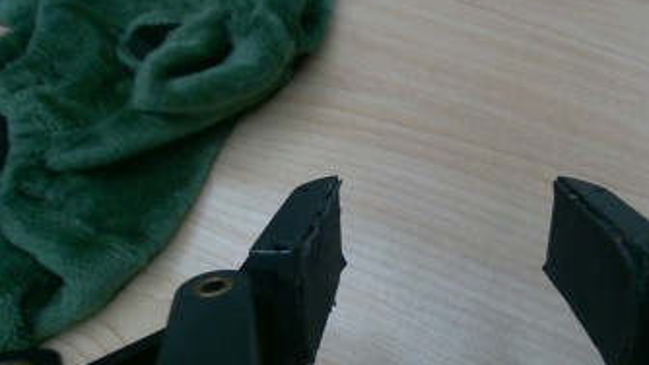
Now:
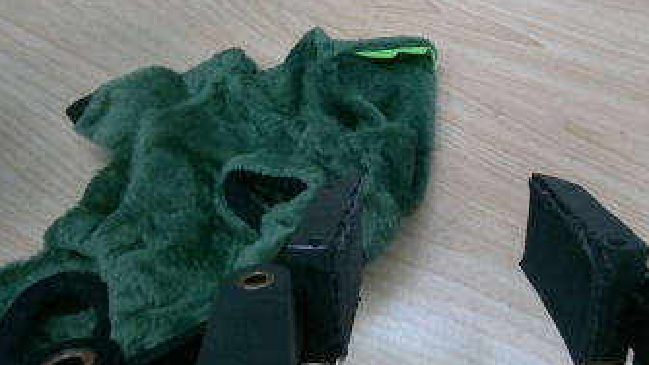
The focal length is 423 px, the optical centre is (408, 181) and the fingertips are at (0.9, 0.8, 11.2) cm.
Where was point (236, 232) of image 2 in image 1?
[135, 70]
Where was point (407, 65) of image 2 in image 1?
out of view
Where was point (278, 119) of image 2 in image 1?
out of view
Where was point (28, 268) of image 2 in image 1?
out of view
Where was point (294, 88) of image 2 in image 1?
out of view
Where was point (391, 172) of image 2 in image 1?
[280, 4]
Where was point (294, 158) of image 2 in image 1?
[194, 12]
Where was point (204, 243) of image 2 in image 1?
[109, 89]
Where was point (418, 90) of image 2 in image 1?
out of view
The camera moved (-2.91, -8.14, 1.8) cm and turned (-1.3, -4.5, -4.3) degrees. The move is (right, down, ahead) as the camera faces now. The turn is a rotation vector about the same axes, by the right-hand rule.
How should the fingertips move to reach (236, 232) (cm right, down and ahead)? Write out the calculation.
In image 1: (135, 70)
Lens distortion: small
Corrected for the turn = (135, 70) rotated by (1.3, 4.5, 4.3) degrees = (187, 47)
Parallax in y = 47 - 232 = -185 px
Pixels from centre = 47 - 181 = -134 px
Depth = (focal length * move down - pixels from centre * move ahead) / parallax = (423 * (-8.14) - (-134) * 1.8) / (-185) = (-3443.22 - (-241.2)) / (-185) = -3202.02 / (-185) = 17.3 cm
Right of the camera = (x - centre x) * depth / focal length = (236 - 408) * 17.3 / 423 = -7.0 cm
Down from the camera = (y - centre y) * depth / focal length = (232 - 181) * 17.3 / 423 = 2.1 cm
Offset = (right, down, depth) - fingertips = (-7.0, 2.1, 17.3) - (0.9, 0.8, 11.2) = (-7.9, 1.3, 6.1) cm
Between the fingers? no
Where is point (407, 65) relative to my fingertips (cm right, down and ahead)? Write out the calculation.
In image 1: out of view, so can't triangulate
Depth ≈ 22.3 cm
Right of the camera = (x - centre x) * depth / focal length = (407 - 408) * 22.3 / 423 = -0.1 cm
Down from the camera = (y - centre y) * depth / focal length = (65 - 181) * 22.3 / 423 = -6.1 cm
Offset = (right, down, depth) - fingertips = (-0.1, -6.1, 22.3) - (0.9, 0.8, 11.2) = (-1.0, -6.9, 11.1) cm
Between the fingers? no
